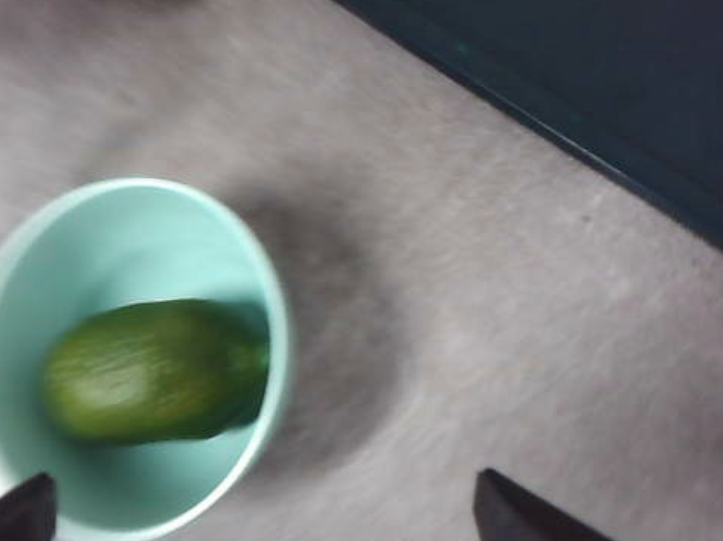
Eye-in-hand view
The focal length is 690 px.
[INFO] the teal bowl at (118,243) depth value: 26 cm
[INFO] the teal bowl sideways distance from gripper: 6 cm left
